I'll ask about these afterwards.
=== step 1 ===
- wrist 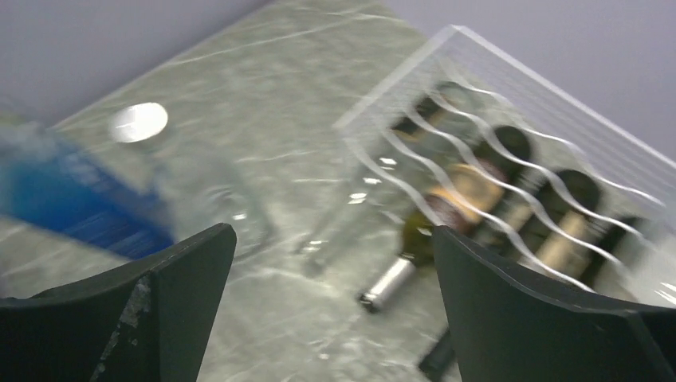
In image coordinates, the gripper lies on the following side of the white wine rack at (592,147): left.
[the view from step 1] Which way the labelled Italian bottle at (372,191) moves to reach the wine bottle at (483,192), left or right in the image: right.
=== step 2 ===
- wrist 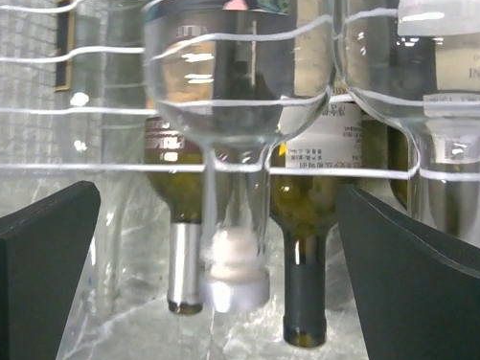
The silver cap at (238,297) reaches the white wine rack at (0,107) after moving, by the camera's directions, 7.3 in left, 3.8 in up and 5.5 in forward.
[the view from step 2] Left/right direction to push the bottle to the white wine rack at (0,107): left.
